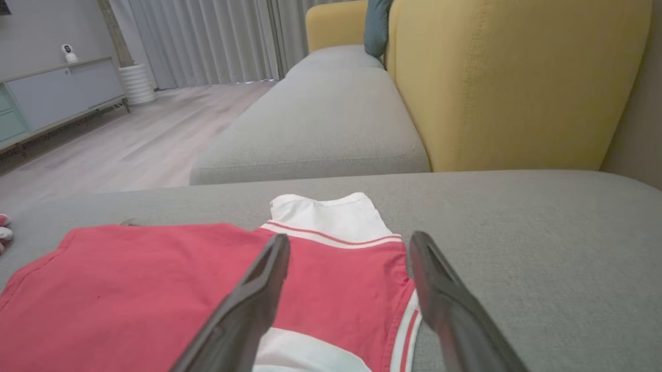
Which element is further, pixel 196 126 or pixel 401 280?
pixel 196 126

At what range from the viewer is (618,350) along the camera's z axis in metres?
0.19

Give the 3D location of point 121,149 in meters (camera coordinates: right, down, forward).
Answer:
(-1.358, -0.231, 2.016)

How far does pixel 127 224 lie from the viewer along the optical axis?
41.6 centimetres

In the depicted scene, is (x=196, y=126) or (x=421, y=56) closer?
(x=421, y=56)

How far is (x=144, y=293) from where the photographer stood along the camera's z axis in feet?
0.95

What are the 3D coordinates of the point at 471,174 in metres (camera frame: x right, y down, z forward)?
(0.215, -0.017, 0.455)

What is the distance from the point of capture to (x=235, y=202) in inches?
17.52

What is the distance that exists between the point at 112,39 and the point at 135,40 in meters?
0.39

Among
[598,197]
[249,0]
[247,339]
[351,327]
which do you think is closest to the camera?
[247,339]

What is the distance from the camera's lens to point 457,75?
0.54 m

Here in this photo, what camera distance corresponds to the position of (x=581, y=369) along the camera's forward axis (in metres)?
0.18

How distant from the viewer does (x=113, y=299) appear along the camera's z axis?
0.29 m

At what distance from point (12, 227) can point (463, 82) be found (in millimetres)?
780

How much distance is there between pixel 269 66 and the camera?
3.73 m

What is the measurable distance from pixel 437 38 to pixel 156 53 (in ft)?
13.41

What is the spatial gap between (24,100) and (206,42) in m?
2.06

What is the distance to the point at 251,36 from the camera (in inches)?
141.53

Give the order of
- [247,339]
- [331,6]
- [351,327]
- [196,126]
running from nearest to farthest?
[247,339], [351,327], [196,126], [331,6]

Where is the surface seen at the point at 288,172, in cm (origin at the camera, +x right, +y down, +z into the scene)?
(-9.3, -2.7, 66.9)

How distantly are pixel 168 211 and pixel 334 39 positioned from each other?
8.532ft

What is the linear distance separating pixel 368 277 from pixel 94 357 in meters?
0.24

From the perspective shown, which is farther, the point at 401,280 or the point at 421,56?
the point at 421,56
